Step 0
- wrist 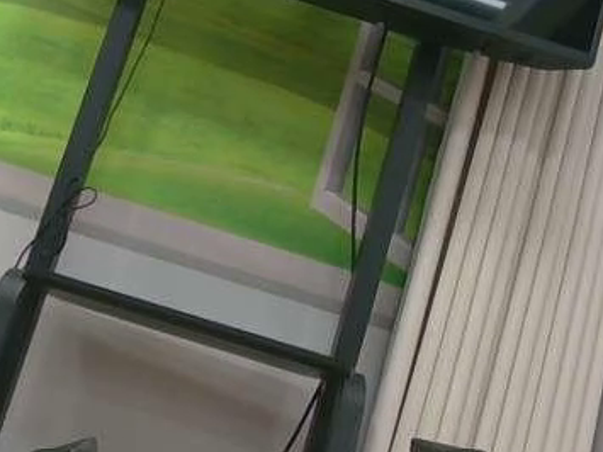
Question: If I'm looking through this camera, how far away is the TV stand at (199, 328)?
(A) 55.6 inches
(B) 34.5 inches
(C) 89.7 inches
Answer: B

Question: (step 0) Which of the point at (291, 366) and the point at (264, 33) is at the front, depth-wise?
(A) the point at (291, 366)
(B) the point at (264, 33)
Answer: A

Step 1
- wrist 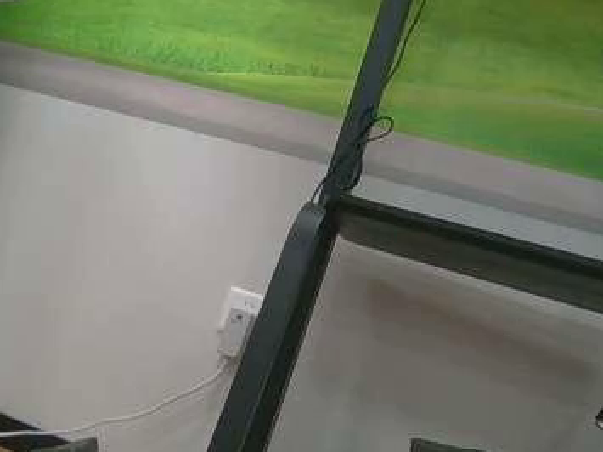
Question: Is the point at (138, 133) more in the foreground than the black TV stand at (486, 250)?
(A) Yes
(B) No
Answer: B

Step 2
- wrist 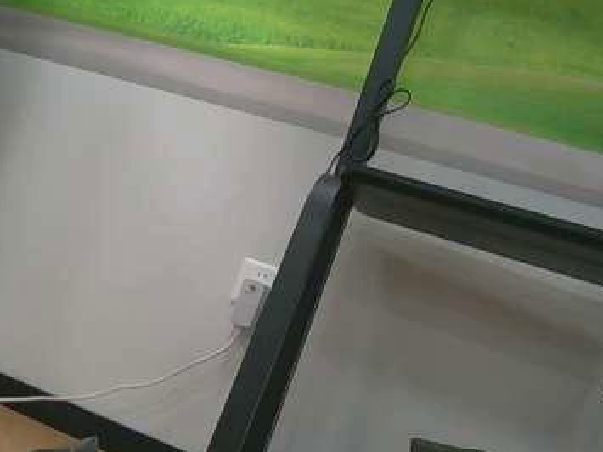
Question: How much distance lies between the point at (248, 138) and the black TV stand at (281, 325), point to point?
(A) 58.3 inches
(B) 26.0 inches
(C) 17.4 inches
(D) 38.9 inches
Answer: C

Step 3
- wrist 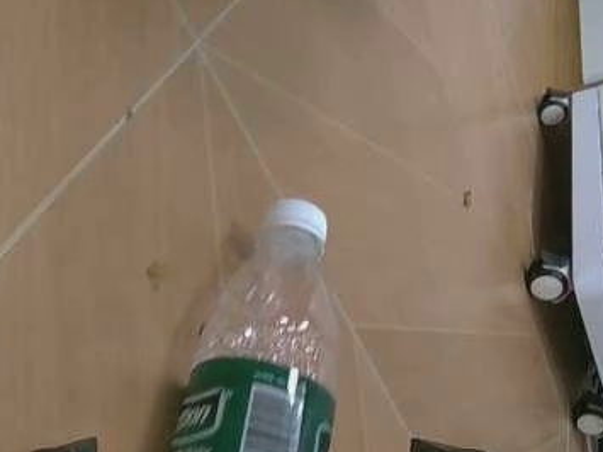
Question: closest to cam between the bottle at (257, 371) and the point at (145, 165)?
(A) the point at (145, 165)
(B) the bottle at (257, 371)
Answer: B

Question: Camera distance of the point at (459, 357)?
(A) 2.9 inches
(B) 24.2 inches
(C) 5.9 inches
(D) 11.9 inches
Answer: B

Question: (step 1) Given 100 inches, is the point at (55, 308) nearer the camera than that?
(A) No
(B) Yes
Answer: B

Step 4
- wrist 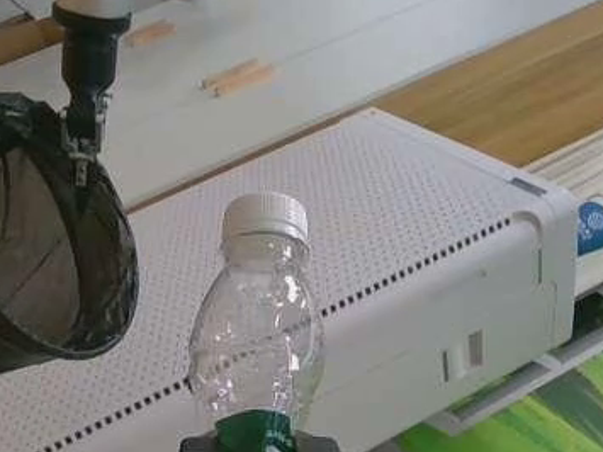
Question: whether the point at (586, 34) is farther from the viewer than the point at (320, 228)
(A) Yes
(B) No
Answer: A

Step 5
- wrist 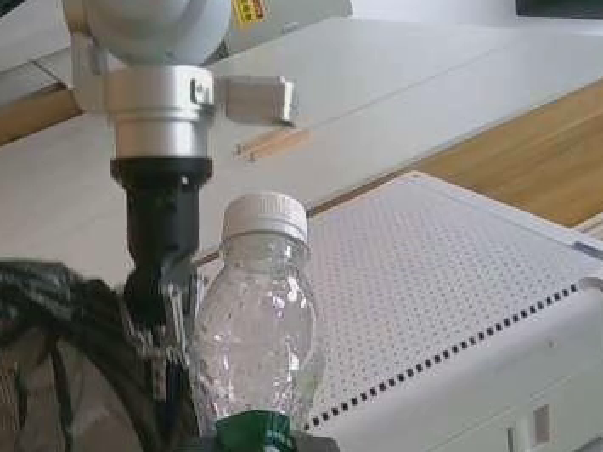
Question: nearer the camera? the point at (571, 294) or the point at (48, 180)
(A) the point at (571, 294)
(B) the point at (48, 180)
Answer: A

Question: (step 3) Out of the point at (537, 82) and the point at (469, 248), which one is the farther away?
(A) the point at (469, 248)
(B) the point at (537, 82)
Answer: B

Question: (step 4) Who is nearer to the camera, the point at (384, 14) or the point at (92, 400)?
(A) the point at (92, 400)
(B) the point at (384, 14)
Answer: A

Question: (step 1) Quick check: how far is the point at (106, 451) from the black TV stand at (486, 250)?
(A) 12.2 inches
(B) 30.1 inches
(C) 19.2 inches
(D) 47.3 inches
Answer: B

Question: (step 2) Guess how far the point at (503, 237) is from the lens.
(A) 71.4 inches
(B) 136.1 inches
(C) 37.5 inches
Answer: C

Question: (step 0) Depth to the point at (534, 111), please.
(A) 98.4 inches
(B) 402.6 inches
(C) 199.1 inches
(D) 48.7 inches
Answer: D

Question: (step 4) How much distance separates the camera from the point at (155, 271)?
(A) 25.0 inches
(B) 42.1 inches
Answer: B

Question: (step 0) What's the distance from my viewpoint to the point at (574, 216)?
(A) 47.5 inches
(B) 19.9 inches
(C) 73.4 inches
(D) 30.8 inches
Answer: A

